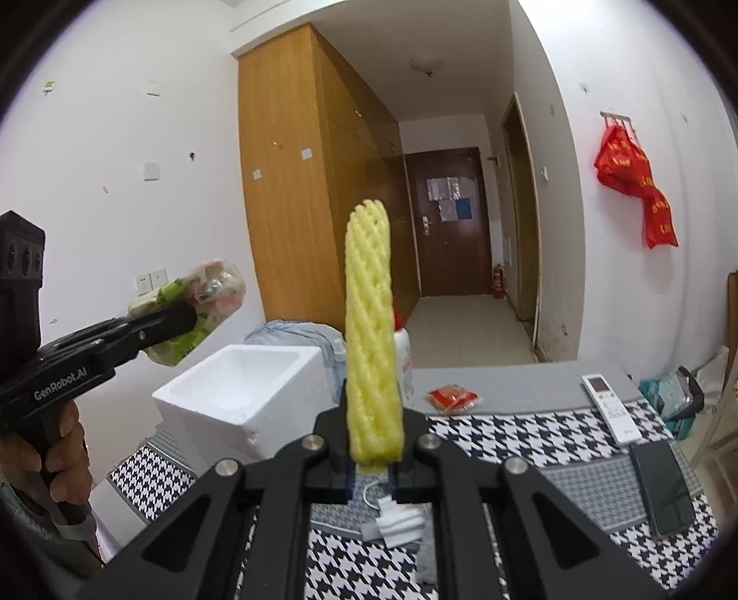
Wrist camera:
Question: What is the Euclidean distance between the spot at (369, 340) and the spot at (401, 137) in centimeters? Round it. Spell it out.
Answer: four hundred fifteen centimetres

Question: Between the spot at (498, 227) and the spot at (379, 152), which is at greater depth?
Answer: the spot at (498, 227)

Question: How far away from the viewer does the spot at (401, 137) sit in centimeters? Round it. Spell it out.
Answer: three hundred thirty-eight centimetres

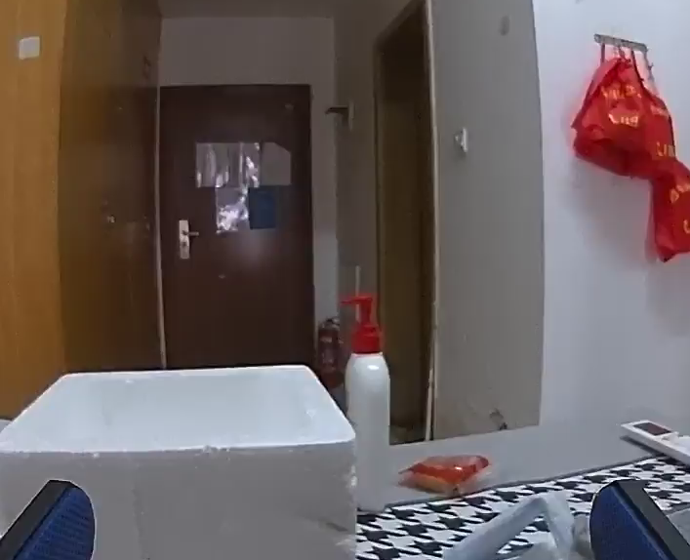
Question: What is the Euclidean distance between the spot at (305, 394) and the spot at (275, 546) in centimeters? Round it. Spell it out.
Answer: ten centimetres

Question: Between the spot at (275, 546) and the spot at (38, 516), which is at greater depth?
Answer: the spot at (275, 546)

Question: How far away from the viewer does the spot at (439, 480) sit in centimeters? Round it. Spell it out.
Answer: fifty-six centimetres

